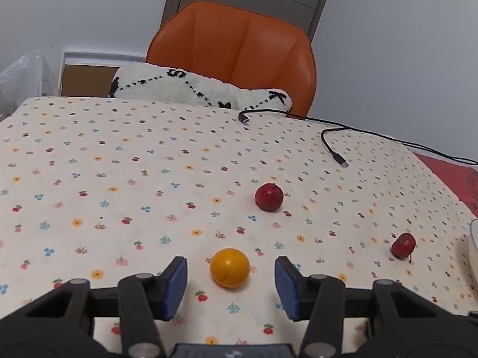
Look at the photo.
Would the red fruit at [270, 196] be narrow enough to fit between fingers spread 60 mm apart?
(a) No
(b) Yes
(b) Yes
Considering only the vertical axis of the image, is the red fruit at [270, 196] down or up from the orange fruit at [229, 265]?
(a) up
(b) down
(a) up
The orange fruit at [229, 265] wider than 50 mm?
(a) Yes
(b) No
(b) No
